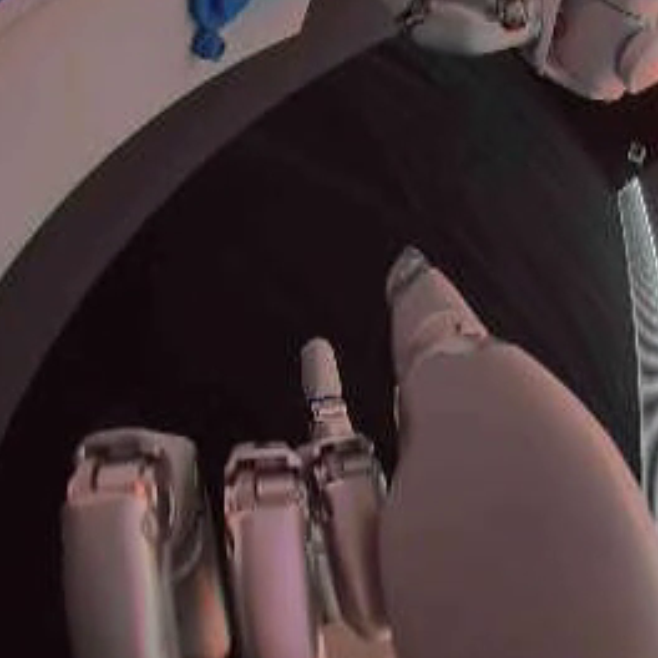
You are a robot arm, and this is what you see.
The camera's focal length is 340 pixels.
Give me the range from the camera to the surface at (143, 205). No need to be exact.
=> 31 centimetres.
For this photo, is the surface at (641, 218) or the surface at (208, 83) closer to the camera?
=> The surface at (208, 83).
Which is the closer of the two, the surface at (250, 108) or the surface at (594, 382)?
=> The surface at (250, 108).
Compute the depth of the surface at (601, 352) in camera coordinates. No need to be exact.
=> 109 centimetres.
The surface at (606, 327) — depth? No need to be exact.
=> 119 centimetres.
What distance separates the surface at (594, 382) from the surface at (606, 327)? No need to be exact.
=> 37 centimetres.
